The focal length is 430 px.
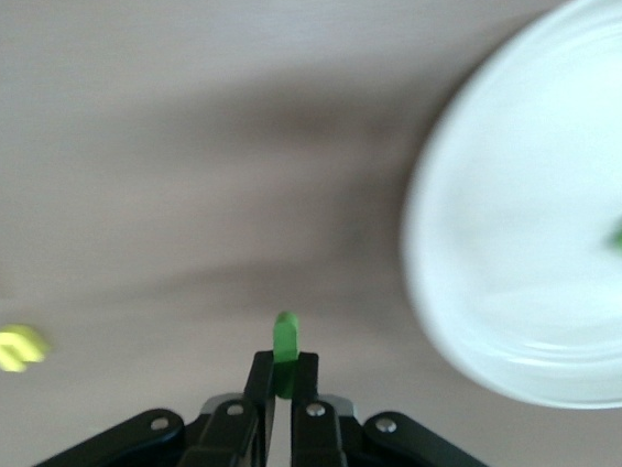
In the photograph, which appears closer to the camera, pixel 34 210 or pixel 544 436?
pixel 34 210

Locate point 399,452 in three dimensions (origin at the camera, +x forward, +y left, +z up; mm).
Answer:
(101, -21, -51)

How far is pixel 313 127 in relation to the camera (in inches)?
7.55

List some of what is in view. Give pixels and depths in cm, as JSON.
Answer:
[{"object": "thin green letter", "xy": [285, 336], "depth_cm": 15.1}]

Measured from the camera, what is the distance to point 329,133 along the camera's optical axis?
0.632 feet

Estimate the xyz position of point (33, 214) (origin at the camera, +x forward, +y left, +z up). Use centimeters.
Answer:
(21.4, 13.9, 1.0)

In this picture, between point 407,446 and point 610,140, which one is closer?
point 407,446

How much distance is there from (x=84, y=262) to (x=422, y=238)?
17.2 cm

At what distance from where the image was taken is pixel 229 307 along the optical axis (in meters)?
0.231

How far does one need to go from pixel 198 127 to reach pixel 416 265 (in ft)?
0.383

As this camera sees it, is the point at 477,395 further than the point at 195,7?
Yes

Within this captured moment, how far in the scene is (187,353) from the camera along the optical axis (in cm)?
24.4

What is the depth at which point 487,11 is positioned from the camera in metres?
0.170

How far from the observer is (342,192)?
0.665ft

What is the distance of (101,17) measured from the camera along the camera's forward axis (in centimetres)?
17.7

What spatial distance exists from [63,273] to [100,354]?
0.175 feet

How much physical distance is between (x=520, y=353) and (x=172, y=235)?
0.188 meters

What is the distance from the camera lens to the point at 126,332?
0.788 feet
